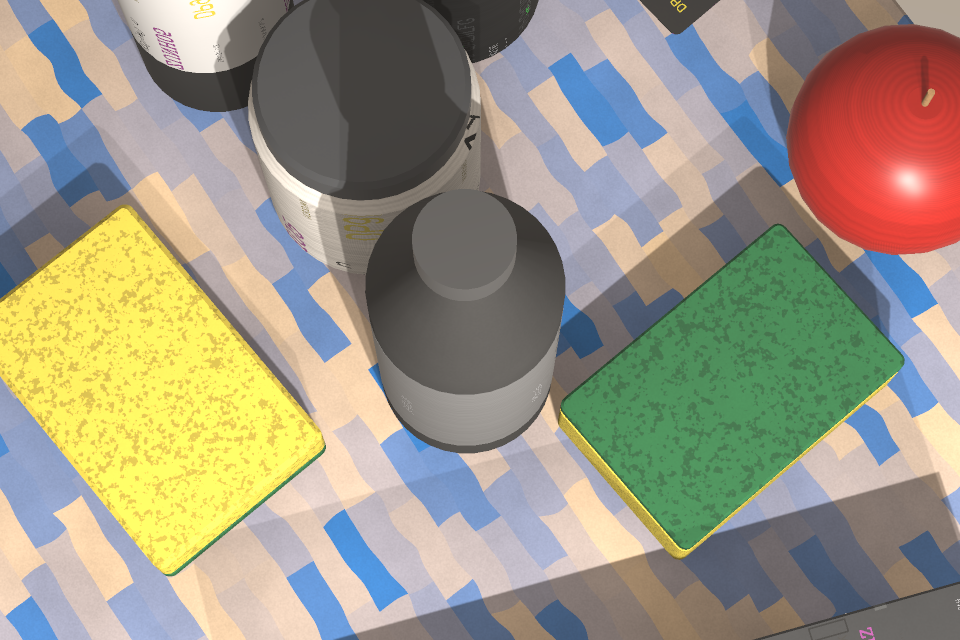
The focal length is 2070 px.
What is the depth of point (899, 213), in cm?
70.4
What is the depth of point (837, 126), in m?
0.705
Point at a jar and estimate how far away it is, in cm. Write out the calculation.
Pixel: (361, 120)
Opposite edges: (252, 137), (480, 137)
Size in pixels = 480 − 252 = 228 px
Real size ≈ 7.6 cm
Depth = focal length × real size / size in pixels = 2070 × 7.6 / 228 = 69.0 cm
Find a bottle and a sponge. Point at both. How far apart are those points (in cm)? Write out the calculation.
Bottle: at (465, 318), depth ≈ 61.1 cm
Sponge: at (728, 390), depth ≈ 71.6 cm
Gap in the image plane ≈ 9.3 cm
Depth gap = 71.6 − 61.1 = 10.5 cm
Total distance = √(gap in the image plane² + depth gap²) = √(9.3² + 10.5²) = 14.0 cm
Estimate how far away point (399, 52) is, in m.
0.676
